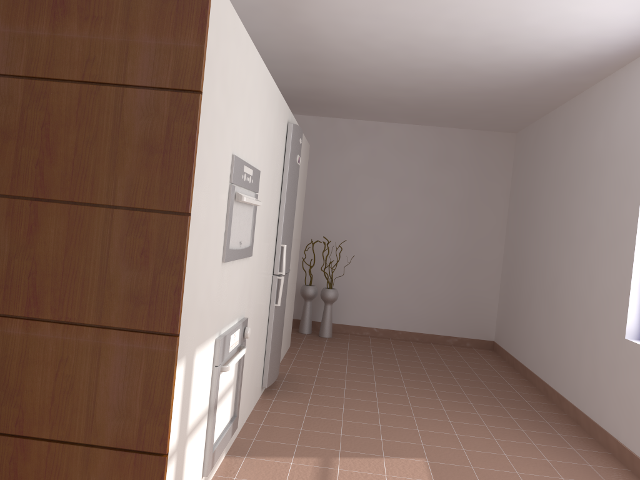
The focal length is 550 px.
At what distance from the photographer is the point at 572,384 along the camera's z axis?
13.4ft

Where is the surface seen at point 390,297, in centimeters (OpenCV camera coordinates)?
(83, 67, 647)

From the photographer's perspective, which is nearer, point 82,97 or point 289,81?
point 82,97

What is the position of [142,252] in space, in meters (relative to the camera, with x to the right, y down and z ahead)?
(-0.59, 0.04, 1.83)

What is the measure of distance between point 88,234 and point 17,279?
290 mm

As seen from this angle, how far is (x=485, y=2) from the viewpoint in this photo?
300 centimetres

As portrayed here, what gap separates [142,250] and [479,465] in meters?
2.22

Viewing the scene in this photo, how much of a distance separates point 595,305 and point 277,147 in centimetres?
244

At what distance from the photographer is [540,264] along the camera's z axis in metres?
5.06

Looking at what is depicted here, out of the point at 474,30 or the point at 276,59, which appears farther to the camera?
the point at 276,59

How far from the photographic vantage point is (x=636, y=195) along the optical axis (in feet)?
11.2

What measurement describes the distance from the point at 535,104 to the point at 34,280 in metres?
4.49

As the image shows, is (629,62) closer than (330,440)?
No

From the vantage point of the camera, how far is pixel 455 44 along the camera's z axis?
3.68m

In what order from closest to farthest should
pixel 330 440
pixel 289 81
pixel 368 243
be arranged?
pixel 330 440 → pixel 289 81 → pixel 368 243

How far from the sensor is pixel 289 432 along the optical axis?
3211mm

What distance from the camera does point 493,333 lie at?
6.39 metres

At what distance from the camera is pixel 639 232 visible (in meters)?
3.38

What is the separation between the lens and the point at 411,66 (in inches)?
167

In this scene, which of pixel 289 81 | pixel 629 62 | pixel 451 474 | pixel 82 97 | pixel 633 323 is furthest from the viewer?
pixel 289 81

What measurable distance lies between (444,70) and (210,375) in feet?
9.96

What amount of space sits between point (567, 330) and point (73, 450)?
368 centimetres

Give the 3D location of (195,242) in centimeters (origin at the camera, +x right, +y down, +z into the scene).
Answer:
(-43, 1, 191)
